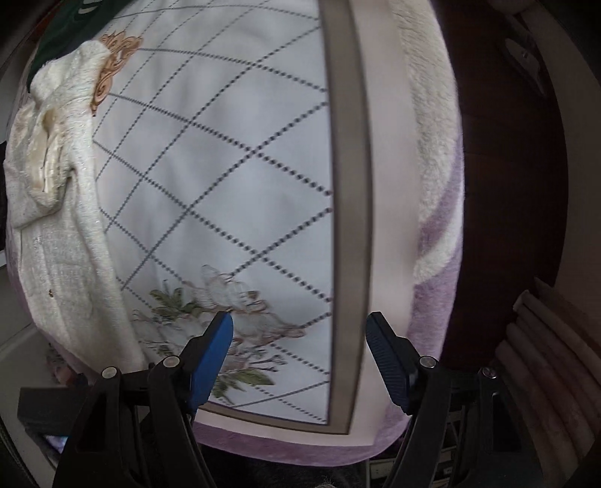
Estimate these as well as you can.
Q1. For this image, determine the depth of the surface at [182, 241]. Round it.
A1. 14 cm.

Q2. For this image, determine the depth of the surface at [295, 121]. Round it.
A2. 11 cm.

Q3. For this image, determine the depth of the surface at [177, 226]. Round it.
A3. 14 cm.

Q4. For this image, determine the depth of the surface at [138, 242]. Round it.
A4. 15 cm.

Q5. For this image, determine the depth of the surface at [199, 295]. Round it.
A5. 15 cm.

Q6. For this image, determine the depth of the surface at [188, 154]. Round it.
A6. 12 cm.

